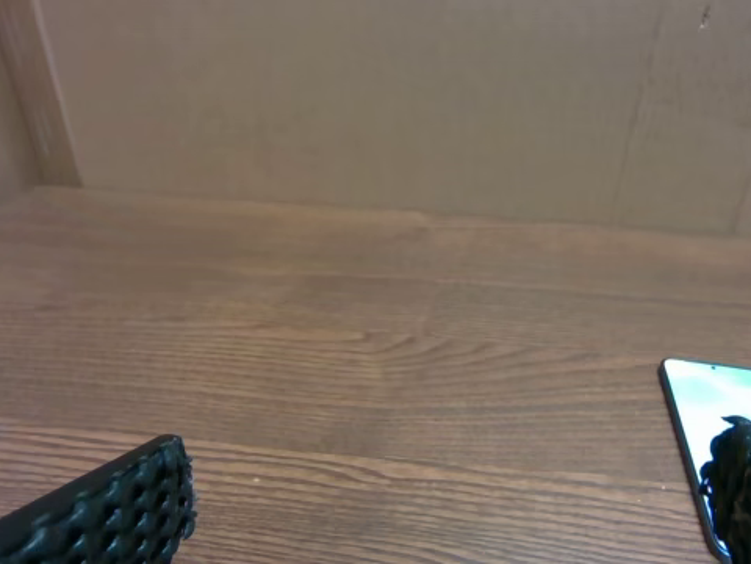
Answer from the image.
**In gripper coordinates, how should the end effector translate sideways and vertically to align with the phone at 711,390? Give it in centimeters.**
19.1 centimetres to the right, 15.0 centimetres down

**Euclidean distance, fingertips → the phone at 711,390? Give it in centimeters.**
32.4 centimetres

